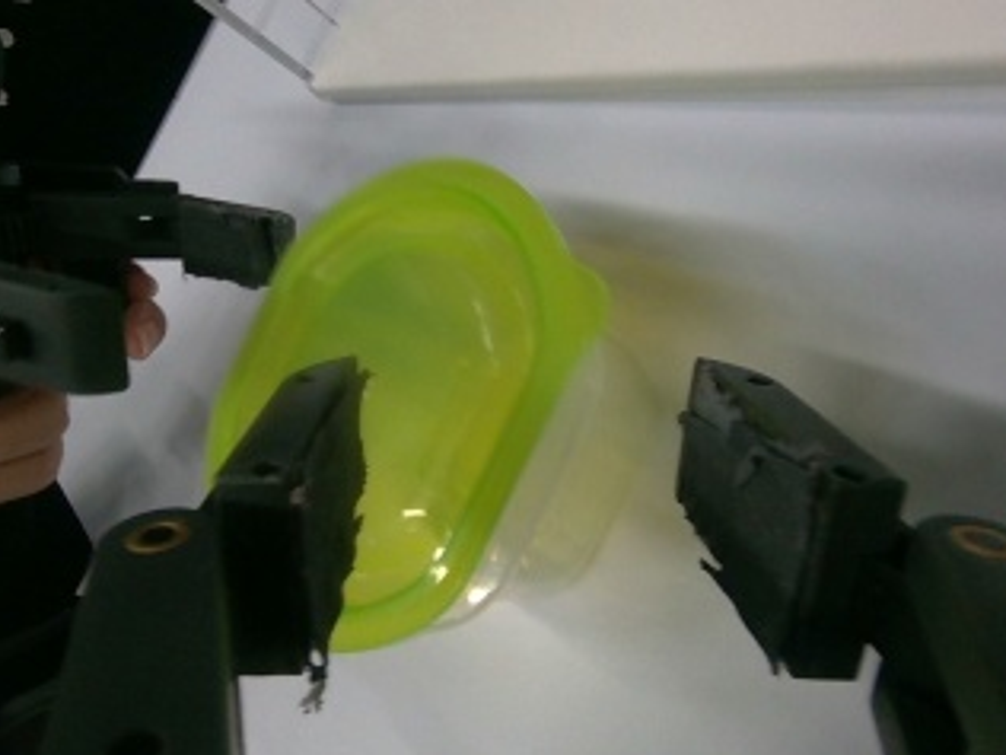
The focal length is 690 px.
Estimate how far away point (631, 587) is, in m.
0.16
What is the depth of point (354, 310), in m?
0.16
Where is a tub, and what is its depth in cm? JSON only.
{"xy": [450, 367], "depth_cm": 13.6}
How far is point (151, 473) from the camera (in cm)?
33.0
